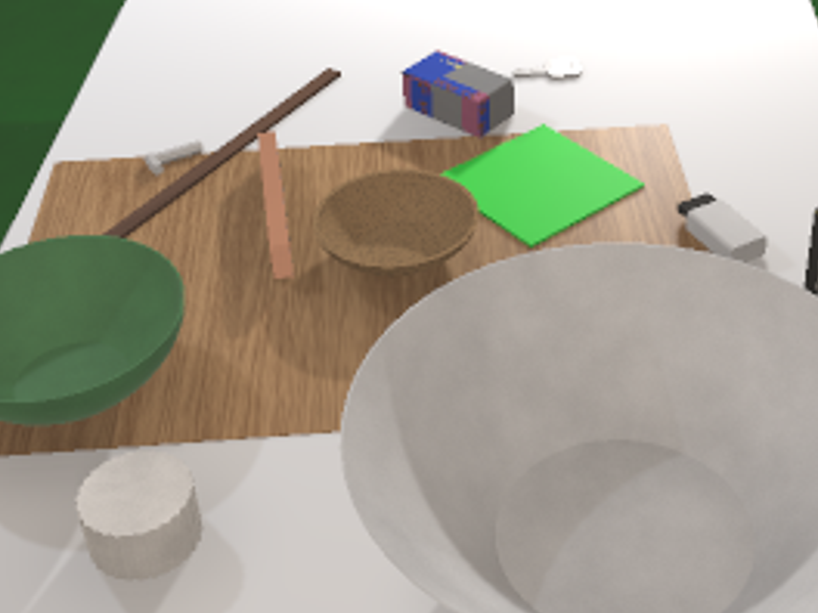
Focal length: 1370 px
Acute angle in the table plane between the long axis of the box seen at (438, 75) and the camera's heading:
45°
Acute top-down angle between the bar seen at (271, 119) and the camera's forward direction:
37°
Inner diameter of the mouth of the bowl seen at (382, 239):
9 cm
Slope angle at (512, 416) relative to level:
48°
